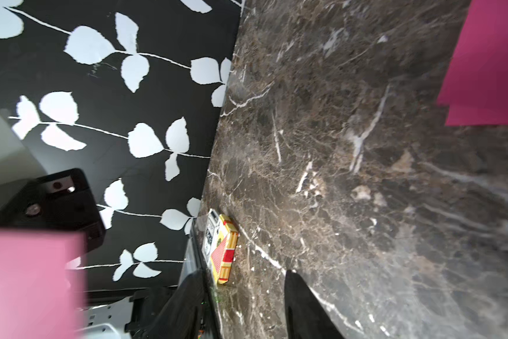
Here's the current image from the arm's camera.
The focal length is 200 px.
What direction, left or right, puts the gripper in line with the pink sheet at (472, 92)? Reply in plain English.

In the photo, the pink sheet at (472, 92) is found to the right of the gripper.

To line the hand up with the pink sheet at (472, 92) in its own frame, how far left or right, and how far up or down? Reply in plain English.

In the tool frame, pointing the fingers straight at the pink sheet at (472, 92) calls for a shift of 0.127 meters to the right and 0.074 meters up.

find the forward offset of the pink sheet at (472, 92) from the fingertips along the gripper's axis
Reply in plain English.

In the gripper's forward direction, the gap from the tips to the pink sheet at (472, 92) measures 0.053 meters.

